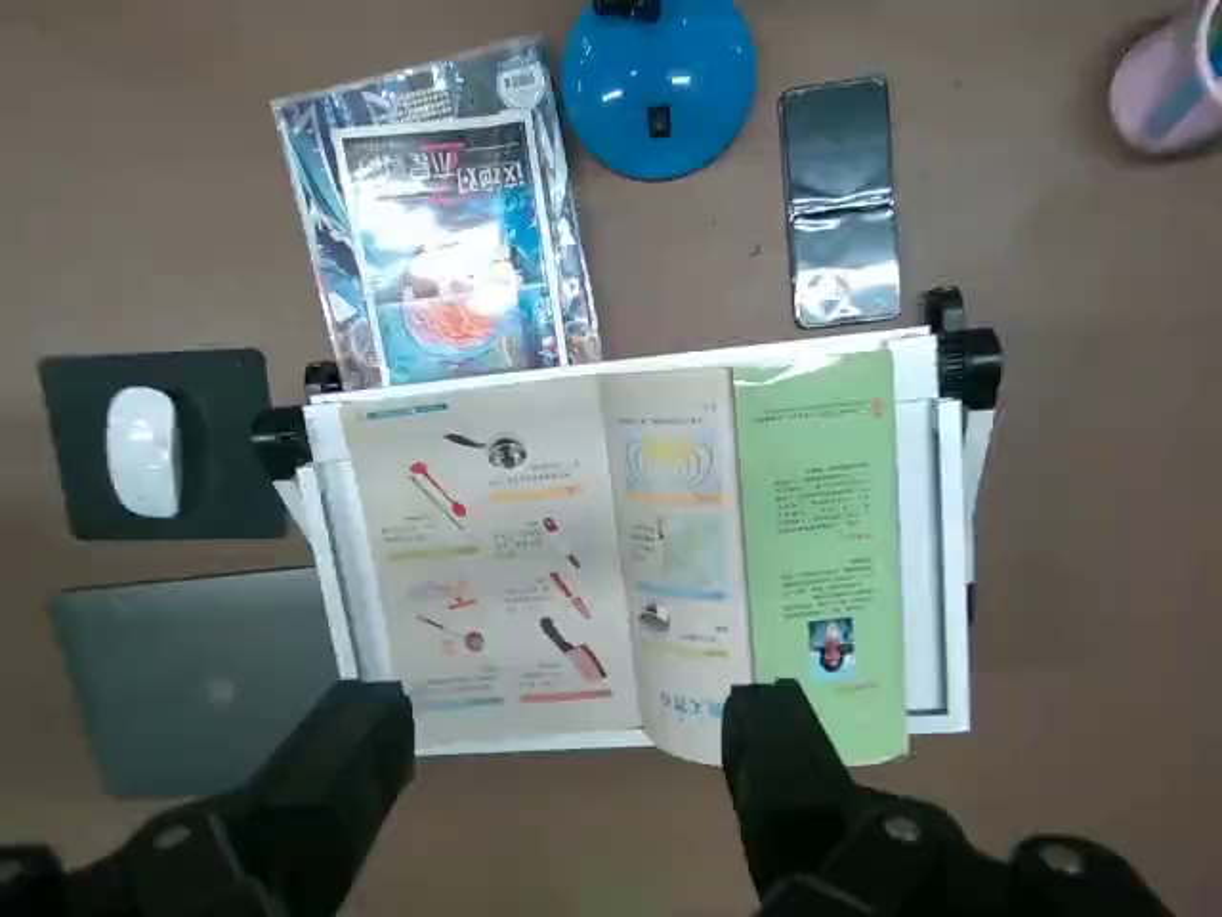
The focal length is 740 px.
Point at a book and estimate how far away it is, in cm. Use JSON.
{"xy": [608, 549], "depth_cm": 46.9}
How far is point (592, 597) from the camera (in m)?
0.477
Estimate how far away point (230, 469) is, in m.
0.626
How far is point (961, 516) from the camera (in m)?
0.441
